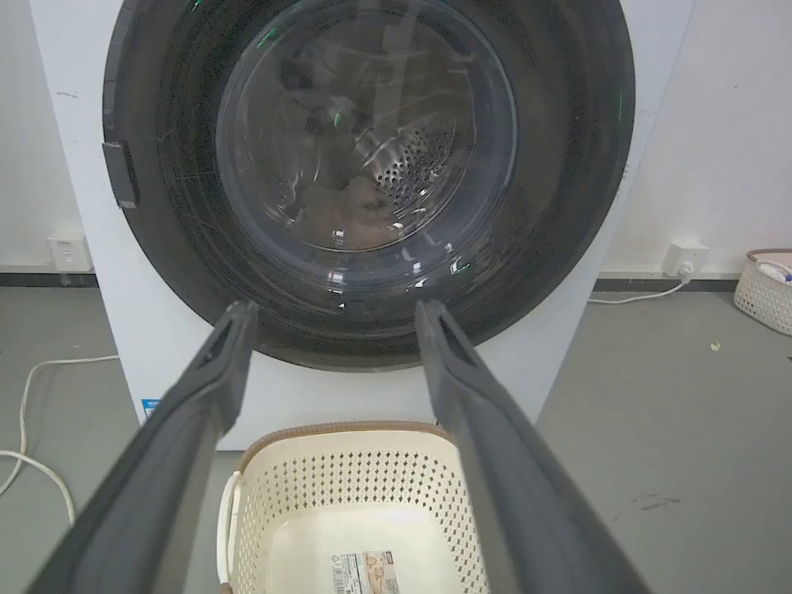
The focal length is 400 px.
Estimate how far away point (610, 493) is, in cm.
63.0
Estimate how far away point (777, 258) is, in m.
1.071
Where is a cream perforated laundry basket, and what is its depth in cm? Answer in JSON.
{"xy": [345, 496], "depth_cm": 58.1}
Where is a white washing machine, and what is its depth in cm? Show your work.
Position in the image: (348, 157)
Endpoints: (84, 224), (615, 224)
Apparent size = 615 - 84 = 531 px
Physical size ≈ 59.7 cm
Distance = focal length · physical size / apparent size = 400 · 59.7 / 531 = 45.0 cm
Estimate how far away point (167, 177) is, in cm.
39.6
